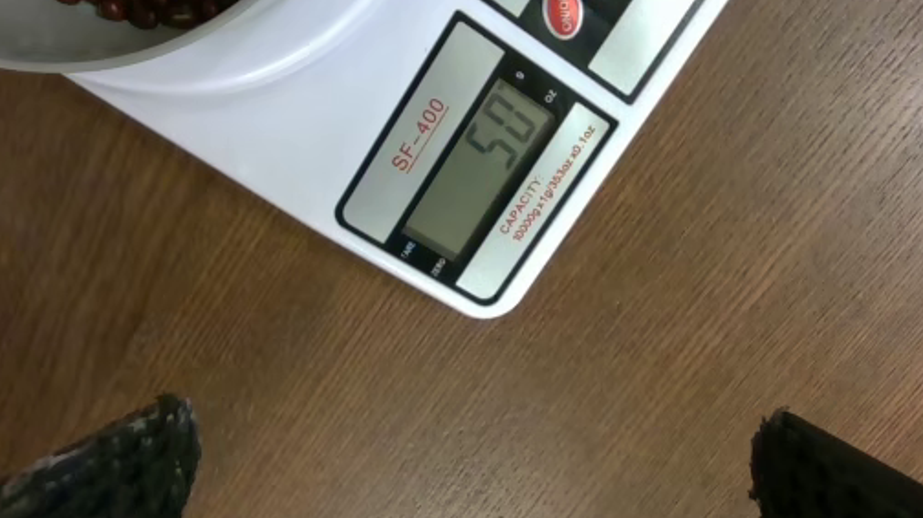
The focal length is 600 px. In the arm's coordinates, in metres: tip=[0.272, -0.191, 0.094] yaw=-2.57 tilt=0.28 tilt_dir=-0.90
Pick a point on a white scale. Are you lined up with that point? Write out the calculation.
White scale: at (422, 97)
Where the gripper would land: (492, 290)
Error right in the picture ≈ -0.020 m
Error up in the picture ≈ 0.057 m
Picture right, in the arm's axes = (cos(yaw), sin(yaw)) = (cos(-2.57), sin(-2.57)) = (-0.841, -0.541)
Picture up, in the arm's axes = (-sin(yaw), cos(yaw)) = (0.541, -0.841)
Move = error right × picture right + error up × picture up = -0.020 × (-0.841, -0.541) + 0.057 × (0.541, -0.841) = (0.048, -0.037) m
Goal = tip + move = (0.272, -0.191) + (0.048, -0.037) = (0.320, -0.228) m
Length of the move = √(0.048² + (-0.037)²) = 0.061 m
Lined up (within 0.02 m)? 0.061 ≥ 0.02, so no
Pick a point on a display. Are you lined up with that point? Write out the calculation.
Display: at (508, 129)
Where the gripper would land: (492, 290)
Error right in the picture ≈ 0.005 m
Error up in the picture ≈ 0.048 m
Picture right, in the arm's axes = (cos(yaw), sin(yaw)) = (cos(-2.57), sin(-2.57)) = (-0.841, -0.541)
Picture up, in the arm's axes = (-sin(yaw), cos(yaw)) = (0.541, -0.841)
Move = error right × picture right + error up × picture up = 0.005 × (-0.841, -0.541) + 0.048 × (0.541, -0.841) = (0.022, -0.043) m
Goal = tip + move = (0.272, -0.191) + (0.022, -0.043) = (0.294, -0.234) m
Length of the move = √(0.022² + (-0.043)²) = 0.048 m
Lined up (within 0.02 m)? 0.048 ≥ 0.02, so no
